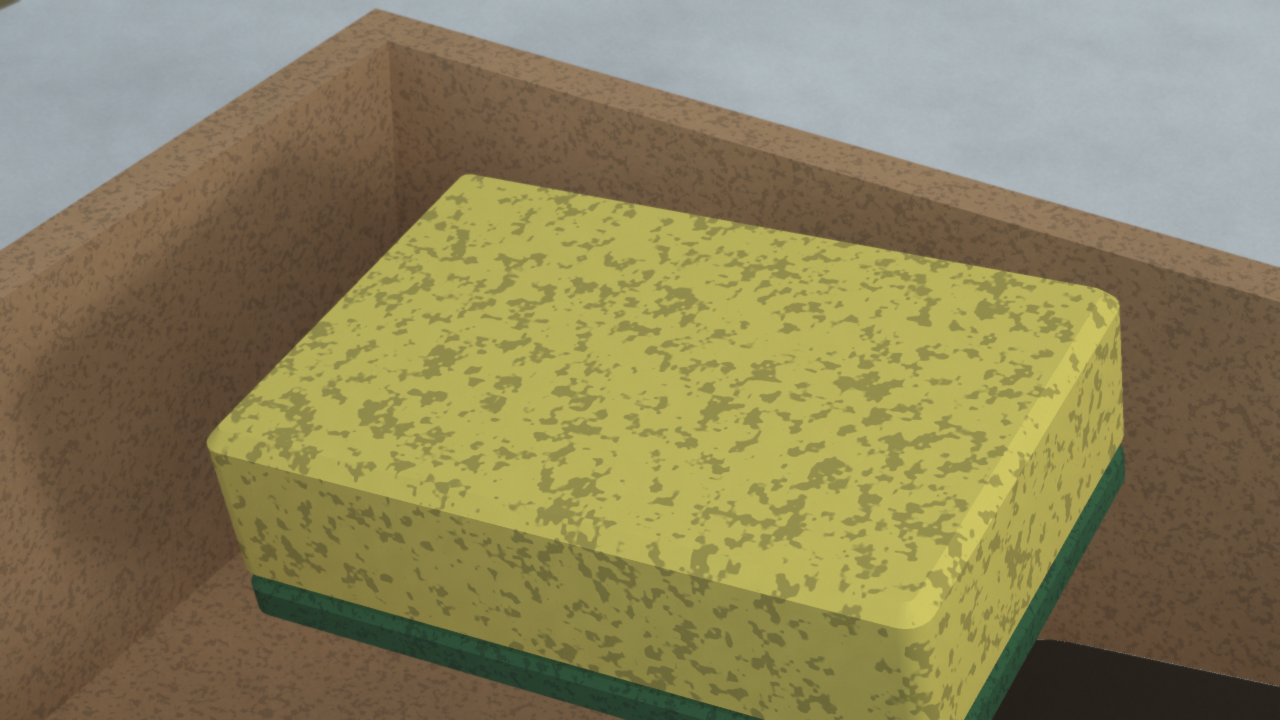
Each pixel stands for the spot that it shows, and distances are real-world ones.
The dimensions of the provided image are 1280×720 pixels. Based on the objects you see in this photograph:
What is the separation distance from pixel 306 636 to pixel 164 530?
0.027 m

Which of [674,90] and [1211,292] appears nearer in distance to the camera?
[1211,292]

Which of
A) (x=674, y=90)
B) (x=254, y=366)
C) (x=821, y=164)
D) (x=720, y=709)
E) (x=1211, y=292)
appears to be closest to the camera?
(x=720, y=709)

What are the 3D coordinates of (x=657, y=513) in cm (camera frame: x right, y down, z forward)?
(0.2, 1.7, 27.7)

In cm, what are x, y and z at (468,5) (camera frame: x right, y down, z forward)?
(-4.0, -8.3, 57.3)

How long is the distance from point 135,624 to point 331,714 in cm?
3.6

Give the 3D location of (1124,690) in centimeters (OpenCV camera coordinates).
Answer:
(6.0, 4.1, 30.5)

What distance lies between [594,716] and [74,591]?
7.9 cm

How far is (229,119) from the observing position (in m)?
0.370

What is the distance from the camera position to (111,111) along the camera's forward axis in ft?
1.733

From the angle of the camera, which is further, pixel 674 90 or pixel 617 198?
pixel 674 90

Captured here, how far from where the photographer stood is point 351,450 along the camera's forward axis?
0.965 feet

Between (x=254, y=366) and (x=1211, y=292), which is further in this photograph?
(x=254, y=366)

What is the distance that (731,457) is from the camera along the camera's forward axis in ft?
0.928

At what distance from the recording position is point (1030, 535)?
28.4cm

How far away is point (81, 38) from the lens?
0.556 meters

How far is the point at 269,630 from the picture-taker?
15.07 inches

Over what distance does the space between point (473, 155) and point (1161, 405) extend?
11.7 cm

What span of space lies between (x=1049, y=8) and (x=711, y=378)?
12.04 inches

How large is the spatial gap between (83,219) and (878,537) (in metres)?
0.135

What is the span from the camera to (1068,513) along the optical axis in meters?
0.296

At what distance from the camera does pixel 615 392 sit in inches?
11.65

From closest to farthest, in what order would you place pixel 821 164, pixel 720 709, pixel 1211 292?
pixel 720 709 → pixel 1211 292 → pixel 821 164
